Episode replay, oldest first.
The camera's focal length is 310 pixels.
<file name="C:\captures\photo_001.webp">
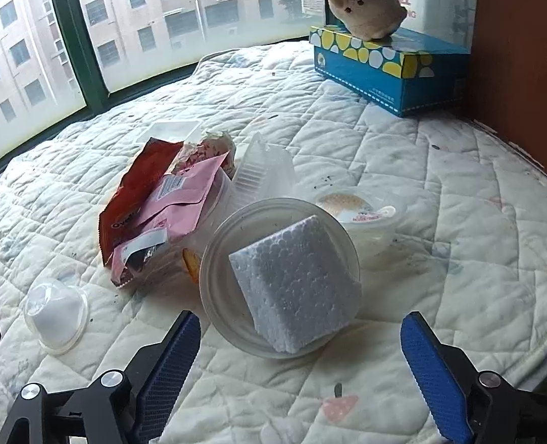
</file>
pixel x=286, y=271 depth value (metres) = 0.162
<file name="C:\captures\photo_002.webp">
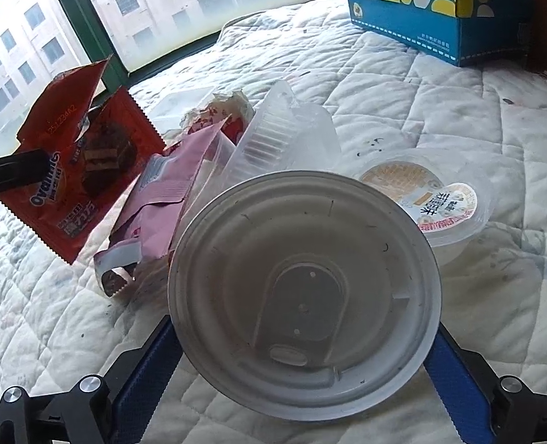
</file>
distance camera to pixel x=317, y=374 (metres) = 0.103
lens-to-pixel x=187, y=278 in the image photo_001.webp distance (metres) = 0.237
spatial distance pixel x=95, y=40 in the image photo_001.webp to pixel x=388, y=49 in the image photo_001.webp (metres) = 0.595
